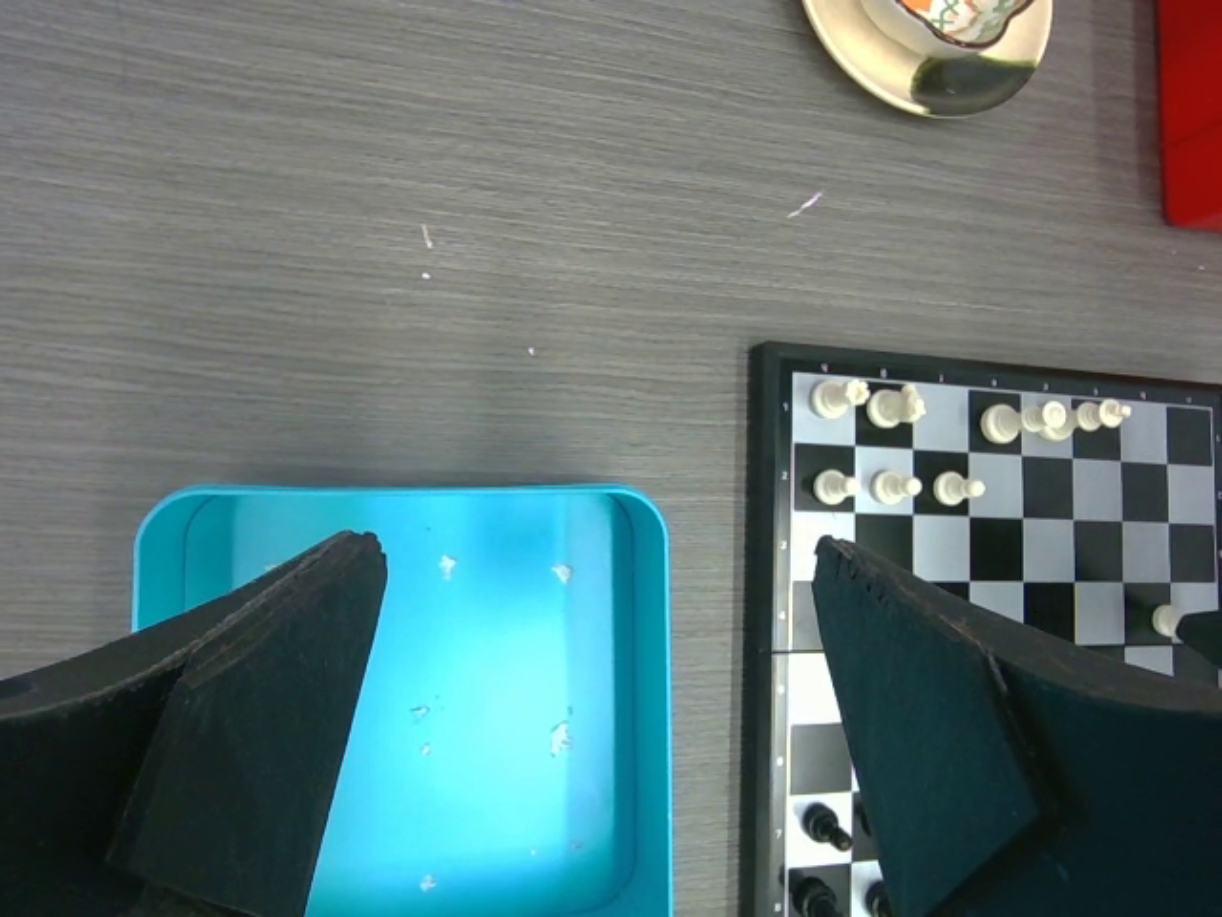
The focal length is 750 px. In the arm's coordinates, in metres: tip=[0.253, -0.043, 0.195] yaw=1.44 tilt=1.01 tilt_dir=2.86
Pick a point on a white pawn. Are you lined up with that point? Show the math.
White pawn: pixel (833, 396)
Where the gripper would land if lowered vertically: (501, 549)
Offset right in the picture ≈ 0.149 m
Offset up in the picture ≈ 0.070 m
Picture right, in the arm's axes = (cos(yaw), sin(yaw)) = (cos(1.44), sin(1.44)) = (0.130, 0.991)
Picture up, in the arm's axes = (-sin(yaw), cos(yaw)) = (-0.991, 0.130)
Move = offset right × picture right + offset up × picture up = 0.149 × (0.130, 0.991) + 0.070 × (-0.991, 0.130) = (-0.050, 0.157) m
Goal = tip + move = (0.253, -0.043) + (-0.050, 0.157) = (0.203, 0.114) m
Distance to move = √((-0.050)² + 0.157²) = 0.165 m
Lined up (within 0.02 m)? 0.165 ≥ 0.02, so no
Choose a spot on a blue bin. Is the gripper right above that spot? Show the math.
Blue bin: pixel (503, 788)
Where the gripper would land if lowered vertically: (501, 549)
Offset right in the picture ≈ 0.002 m
Offset up in the picture ≈ -0.102 m
Picture right, in the arm's axes = (cos(yaw), sin(yaw)) = (cos(1.44), sin(1.44)) = (0.130, 0.991)
Picture up, in the arm's axes = (-sin(yaw), cos(yaw)) = (-0.991, 0.130)
Move = offset right × picture right + offset up × picture up = 0.002 × (0.130, 0.991) + (-0.102) × (-0.991, 0.130) = (0.101, -0.011) m
Goal = tip + move = (0.253, -0.043) + (0.101, -0.011) = (0.354, -0.054) m
Distance to move = √(0.101² + (-0.011)²) = 0.102 m
Lined up (within 0.02 m)? 0.102 ≥ 0.02, so no
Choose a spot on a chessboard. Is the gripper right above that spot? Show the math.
Chessboard: pixel (1089, 533)
Where the gripper would land if lowered vertically: (501, 549)
Offset right in the picture ≈ 0.297 m
Offset up in the picture ≈ 0.008 m
Picture right, in the arm's axes = (cos(yaw), sin(yaw)) = (cos(1.44), sin(1.44)) = (0.130, 0.991)
Picture up, in the arm's axes = (-sin(yaw), cos(yaw)) = (-0.991, 0.130)
Move = offset right × picture right + offset up × picture up = 0.297 × (0.130, 0.991) + 0.008 × (-0.991, 0.130) = (0.031, 0.295) m
Goal = tip + move = (0.253, -0.043) + (0.031, 0.295) = (0.284, 0.252) m
Distance to move = √(0.031² + 0.295²) = 0.297 m
Lined up (within 0.02 m)? 0.297 ≥ 0.02, so no
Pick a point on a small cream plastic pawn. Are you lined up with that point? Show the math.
Small cream plastic pawn: pixel (888, 486)
Where the gripper would land if lowered vertically: (501, 549)
Offset right in the picture ≈ 0.179 m
Offset up in the picture ≈ 0.030 m
Picture right, in the arm's axes = (cos(yaw), sin(yaw)) = (cos(1.44), sin(1.44)) = (0.130, 0.991)
Picture up, in the arm's axes = (-sin(yaw), cos(yaw)) = (-0.991, 0.130)
Move = offset right × picture right + offset up × picture up = 0.179 × (0.130, 0.991) + 0.030 × (-0.991, 0.130) = (-0.006, 0.181) m
Goal = tip + move = (0.253, -0.043) + (-0.006, 0.181) = (0.247, 0.138) m
Distance to move = √((-0.006)² + 0.181²) = 0.181 m
Lined up (within 0.02 m)? 0.181 ≥ 0.02, so no
